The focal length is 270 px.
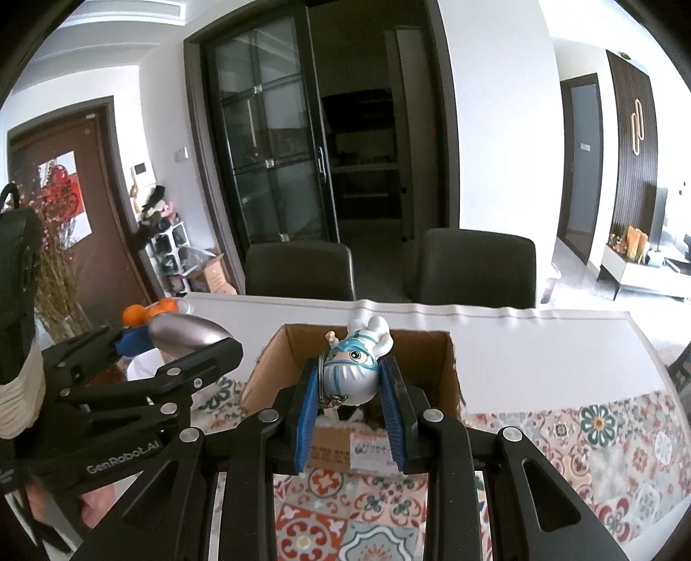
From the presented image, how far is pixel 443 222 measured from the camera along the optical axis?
1457mm

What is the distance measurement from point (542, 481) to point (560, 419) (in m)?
0.429

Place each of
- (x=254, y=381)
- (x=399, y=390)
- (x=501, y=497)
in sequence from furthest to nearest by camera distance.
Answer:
(x=254, y=381), (x=399, y=390), (x=501, y=497)

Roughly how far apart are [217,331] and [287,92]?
159.7 centimetres

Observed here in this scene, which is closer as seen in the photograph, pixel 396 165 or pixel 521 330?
pixel 521 330

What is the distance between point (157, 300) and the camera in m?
1.795

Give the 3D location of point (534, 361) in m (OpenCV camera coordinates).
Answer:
(0.366, 0.128, 0.425)

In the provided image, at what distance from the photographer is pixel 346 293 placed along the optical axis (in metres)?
0.715

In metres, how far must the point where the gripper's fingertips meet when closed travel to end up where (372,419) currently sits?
0.281

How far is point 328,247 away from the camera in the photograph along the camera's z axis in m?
0.721

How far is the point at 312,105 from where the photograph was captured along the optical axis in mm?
1183

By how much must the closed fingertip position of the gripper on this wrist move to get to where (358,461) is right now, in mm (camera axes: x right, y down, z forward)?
(10, 155, 139)

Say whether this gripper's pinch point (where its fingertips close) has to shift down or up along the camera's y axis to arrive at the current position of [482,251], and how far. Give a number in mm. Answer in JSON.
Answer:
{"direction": "up", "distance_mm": 172}

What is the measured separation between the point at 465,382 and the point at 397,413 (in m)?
0.409

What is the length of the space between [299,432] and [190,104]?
199.7 cm

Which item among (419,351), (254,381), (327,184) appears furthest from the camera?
(327,184)

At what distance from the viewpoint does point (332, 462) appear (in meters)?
0.289

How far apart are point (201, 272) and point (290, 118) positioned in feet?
3.836

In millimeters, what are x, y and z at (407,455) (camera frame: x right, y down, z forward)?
(16, 44, 64)

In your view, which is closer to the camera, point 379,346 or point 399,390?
point 399,390

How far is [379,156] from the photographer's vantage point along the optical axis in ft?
9.569

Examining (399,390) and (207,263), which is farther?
(207,263)

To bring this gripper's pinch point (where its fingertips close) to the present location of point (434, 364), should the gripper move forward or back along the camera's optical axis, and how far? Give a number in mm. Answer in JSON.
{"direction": "forward", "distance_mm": 219}

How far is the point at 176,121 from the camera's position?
4.112 ft

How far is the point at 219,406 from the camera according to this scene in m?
0.434

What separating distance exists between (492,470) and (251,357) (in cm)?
55.3

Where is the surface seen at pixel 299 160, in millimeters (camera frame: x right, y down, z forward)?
(-291, -801, 1399)
